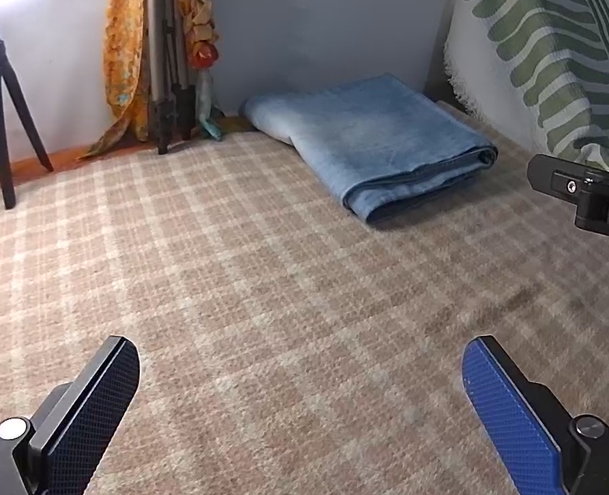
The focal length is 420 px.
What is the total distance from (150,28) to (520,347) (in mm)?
501

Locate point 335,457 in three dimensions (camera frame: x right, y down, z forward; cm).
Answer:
(2.0, 14.0, 25.3)

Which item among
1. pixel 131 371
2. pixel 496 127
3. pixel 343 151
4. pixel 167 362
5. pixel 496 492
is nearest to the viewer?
pixel 131 371

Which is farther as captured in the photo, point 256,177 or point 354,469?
point 256,177

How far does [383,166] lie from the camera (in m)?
0.451

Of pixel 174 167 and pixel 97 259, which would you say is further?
pixel 174 167

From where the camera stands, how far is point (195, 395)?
0.945ft

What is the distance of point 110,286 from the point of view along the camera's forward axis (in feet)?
1.201

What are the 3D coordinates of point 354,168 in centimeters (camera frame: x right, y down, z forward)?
(5.5, -8.6, 44.7)

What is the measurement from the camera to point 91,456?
8.0 cm

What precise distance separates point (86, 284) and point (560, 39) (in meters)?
0.735

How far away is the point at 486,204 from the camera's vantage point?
0.475 metres

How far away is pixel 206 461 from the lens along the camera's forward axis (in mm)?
247

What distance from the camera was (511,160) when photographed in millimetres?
558

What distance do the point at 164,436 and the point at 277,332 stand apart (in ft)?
0.405

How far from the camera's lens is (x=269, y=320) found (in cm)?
34.5

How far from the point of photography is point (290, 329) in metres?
0.338

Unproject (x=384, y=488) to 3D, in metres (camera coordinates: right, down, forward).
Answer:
(0.052, 0.156, 0.235)

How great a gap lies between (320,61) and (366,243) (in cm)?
32.9

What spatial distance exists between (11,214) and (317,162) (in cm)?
38.6

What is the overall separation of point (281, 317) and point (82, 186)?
0.319 meters

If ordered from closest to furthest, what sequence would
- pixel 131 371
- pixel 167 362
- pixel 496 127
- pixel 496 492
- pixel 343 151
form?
pixel 131 371, pixel 496 492, pixel 167 362, pixel 343 151, pixel 496 127

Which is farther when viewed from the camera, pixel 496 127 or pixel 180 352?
pixel 496 127
